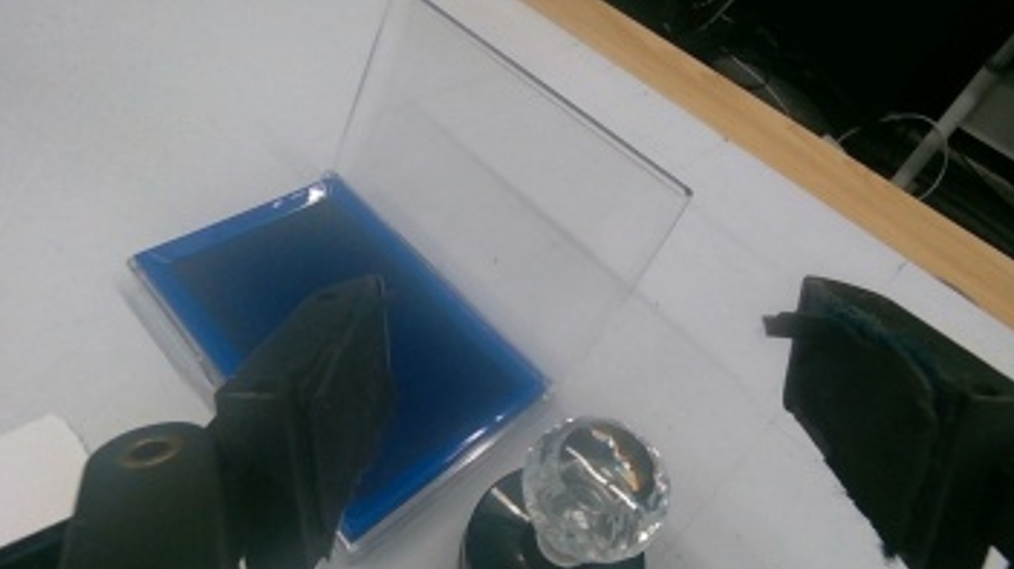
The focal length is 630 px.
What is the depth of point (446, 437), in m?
0.202
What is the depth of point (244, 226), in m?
0.242
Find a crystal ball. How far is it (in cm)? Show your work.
Position in the image: (593, 469)
Edge pixels: (524, 492), (668, 492)
Apparent span = 668 - 524 = 144 px
Real span: about 3.3 cm
Distance = focal length * real span / apparent span = 630 * 3.3 / 144 = 14.4 cm
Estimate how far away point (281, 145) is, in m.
0.297
